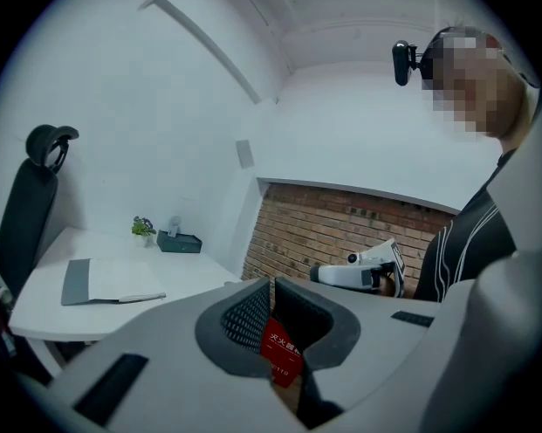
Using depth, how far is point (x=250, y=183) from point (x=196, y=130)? roughly 52.7 centimeters
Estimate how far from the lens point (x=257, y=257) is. Somewhere near 104.5 centimeters.
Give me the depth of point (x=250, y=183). It's roughly 99.2 centimeters from the lens.
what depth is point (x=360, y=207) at Roughly 75.9 centimeters from the viewpoint.
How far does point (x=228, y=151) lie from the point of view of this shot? Depth: 91.0 centimeters.
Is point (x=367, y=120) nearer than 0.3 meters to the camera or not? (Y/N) N
